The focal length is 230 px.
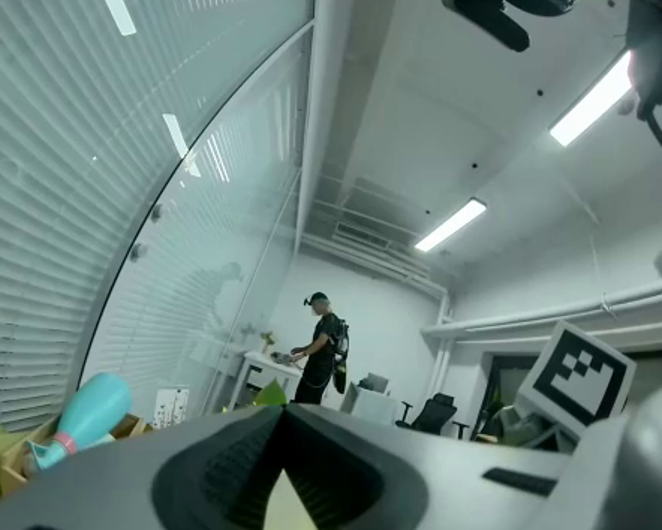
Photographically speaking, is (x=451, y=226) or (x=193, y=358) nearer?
(x=193, y=358)

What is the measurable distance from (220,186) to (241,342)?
1.392 metres

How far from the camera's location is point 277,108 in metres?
0.890

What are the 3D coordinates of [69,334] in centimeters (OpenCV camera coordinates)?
(-44.8, 10.8, 21.7)

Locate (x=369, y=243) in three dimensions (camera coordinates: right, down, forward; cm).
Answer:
(56.6, -32.3, 342.3)

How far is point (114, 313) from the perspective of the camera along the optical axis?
0.316 meters

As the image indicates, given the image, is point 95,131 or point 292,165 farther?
point 292,165

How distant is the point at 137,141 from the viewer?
11.46 inches

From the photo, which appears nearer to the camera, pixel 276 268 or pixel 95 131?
pixel 95 131

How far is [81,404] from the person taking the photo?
141 mm

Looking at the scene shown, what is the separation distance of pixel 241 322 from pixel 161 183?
124.2 cm

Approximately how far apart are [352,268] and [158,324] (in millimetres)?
3388

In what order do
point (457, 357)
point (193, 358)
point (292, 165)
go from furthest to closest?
1. point (457, 357)
2. point (292, 165)
3. point (193, 358)

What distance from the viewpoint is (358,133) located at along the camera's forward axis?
230.9cm

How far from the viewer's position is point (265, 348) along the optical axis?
7.760 feet

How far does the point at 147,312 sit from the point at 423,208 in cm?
328.6

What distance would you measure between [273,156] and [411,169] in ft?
6.620

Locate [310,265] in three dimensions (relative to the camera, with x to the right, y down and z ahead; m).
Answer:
(-0.317, 0.009, 3.616)

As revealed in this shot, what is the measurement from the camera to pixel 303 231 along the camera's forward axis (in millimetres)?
3490

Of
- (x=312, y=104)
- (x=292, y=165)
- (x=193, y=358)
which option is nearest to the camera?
(x=193, y=358)

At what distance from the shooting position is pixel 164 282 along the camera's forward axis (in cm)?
48.1

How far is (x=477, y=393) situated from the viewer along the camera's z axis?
2.662 metres

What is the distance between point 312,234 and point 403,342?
2278 mm
